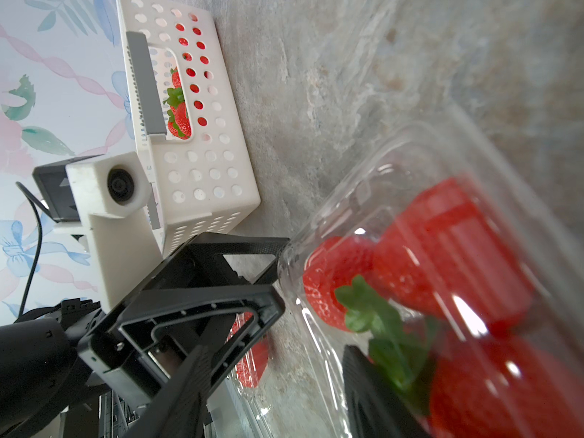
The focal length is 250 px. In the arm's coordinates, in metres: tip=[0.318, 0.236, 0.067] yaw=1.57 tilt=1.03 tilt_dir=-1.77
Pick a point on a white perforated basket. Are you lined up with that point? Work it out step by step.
White perforated basket: pixel (195, 167)
Spot straight below the gripper: (334, 331)
Offset right in the picture ≈ -0.138 m
Offset up in the picture ≈ 0.056 m
Picture right, in the arm's axes = (cos(yaw), sin(yaw)) = (cos(1.57), sin(1.57)) = (0.001, 1.000)
Picture up, in the arm's axes = (-sin(yaw), cos(yaw)) = (-1.000, 0.001)
Move = offset right × picture right + offset up × picture up = -0.138 × (0.001, 1.000) + 0.056 × (-1.000, 0.001) = (-0.056, -0.138) m
New position = tip + move = (0.318, 0.236) + (-0.056, -0.138) = (0.262, 0.098) m
Distance to move = √((-0.056)² + (-0.138)²) = 0.149 m
Lined up (within 0.02 m)? 0.149 ≥ 0.02, so no
